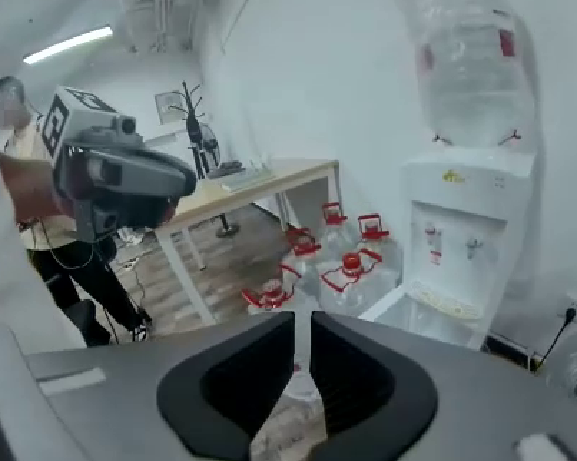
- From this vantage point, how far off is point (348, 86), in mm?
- I'd say 854mm.
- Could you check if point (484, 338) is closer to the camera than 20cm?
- No.
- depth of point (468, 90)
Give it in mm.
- It's roughly 304mm from the lens.
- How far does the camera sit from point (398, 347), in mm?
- Roughly 73mm.
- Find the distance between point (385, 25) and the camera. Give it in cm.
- Roughly 55.7cm from the viewpoint.
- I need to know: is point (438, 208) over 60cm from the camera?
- No.
